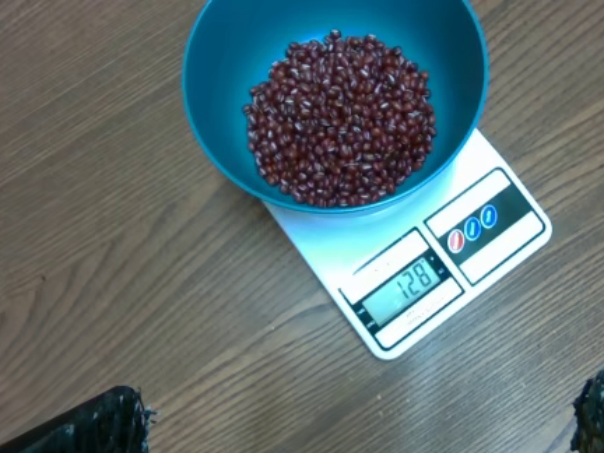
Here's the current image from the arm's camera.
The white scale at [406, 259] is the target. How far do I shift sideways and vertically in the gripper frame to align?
right 2.8 cm, down 6.7 cm
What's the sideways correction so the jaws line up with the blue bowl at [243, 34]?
left 7.6 cm
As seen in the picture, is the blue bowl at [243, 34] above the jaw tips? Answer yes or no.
yes
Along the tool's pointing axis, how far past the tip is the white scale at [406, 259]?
approx. 20.3 cm
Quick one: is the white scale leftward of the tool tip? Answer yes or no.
no
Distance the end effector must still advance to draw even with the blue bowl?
approx. 24.4 cm
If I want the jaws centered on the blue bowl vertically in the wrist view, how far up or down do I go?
up 7.1 cm
